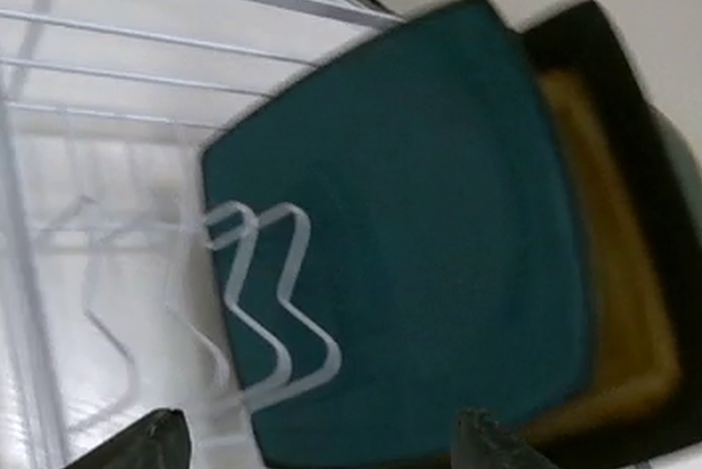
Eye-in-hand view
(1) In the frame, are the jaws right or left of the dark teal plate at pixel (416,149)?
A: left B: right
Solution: A
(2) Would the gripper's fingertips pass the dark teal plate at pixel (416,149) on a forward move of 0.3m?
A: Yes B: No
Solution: A
